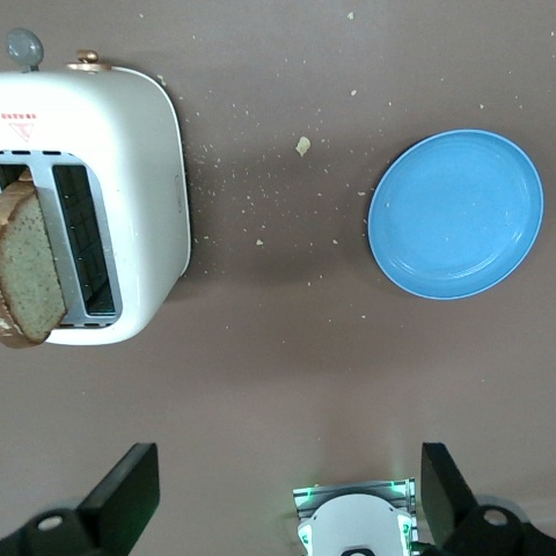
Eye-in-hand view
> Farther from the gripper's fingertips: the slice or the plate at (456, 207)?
the plate
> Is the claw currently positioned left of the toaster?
no
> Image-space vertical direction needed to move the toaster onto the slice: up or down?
down
